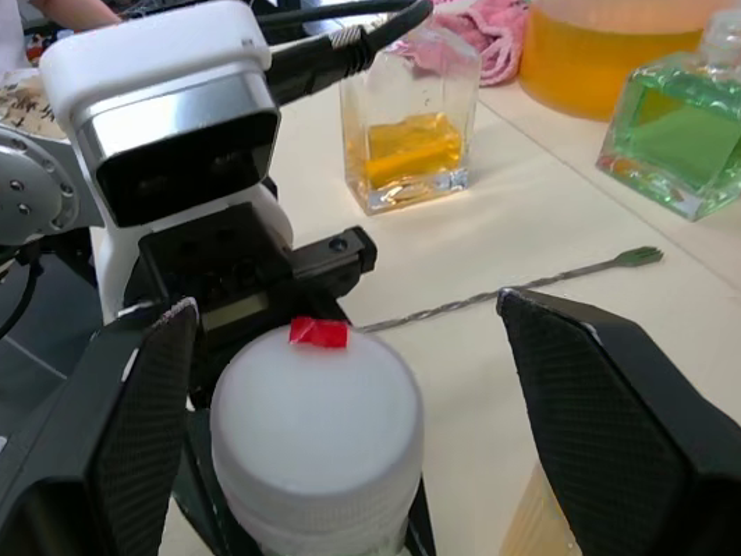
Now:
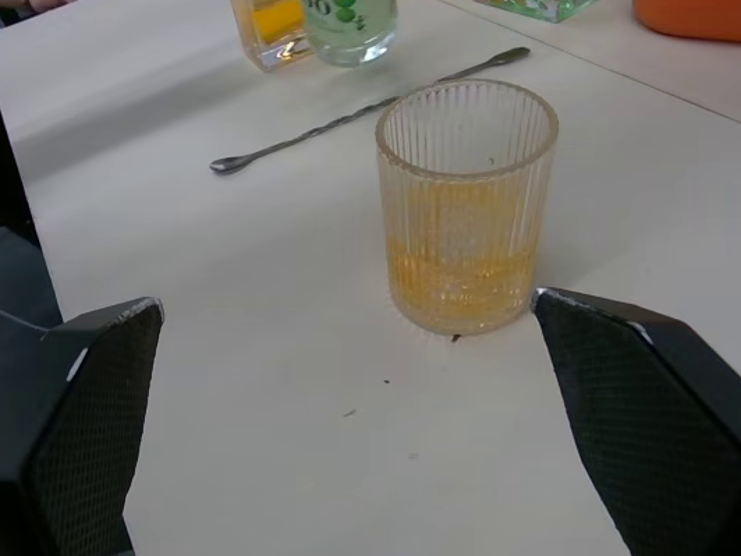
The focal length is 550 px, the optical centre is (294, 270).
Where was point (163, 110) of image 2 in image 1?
hidden
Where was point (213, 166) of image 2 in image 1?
hidden
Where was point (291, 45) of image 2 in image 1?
[397, 190]
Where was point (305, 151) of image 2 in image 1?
[409, 340]
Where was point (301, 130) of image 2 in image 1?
[405, 308]
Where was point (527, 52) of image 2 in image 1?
[659, 255]
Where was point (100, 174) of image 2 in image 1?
hidden
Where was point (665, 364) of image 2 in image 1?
on the gripper
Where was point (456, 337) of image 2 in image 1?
out of view
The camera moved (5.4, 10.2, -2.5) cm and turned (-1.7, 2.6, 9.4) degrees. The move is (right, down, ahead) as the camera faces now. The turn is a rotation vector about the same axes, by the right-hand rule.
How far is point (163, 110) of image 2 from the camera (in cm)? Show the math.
Match in image 1: hidden, so can't triangulate
Estimated depth ≈ 44.5 cm
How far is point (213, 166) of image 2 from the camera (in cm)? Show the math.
Match in image 1: hidden, so can't triangulate
Estimated depth ≈ 37.6 cm
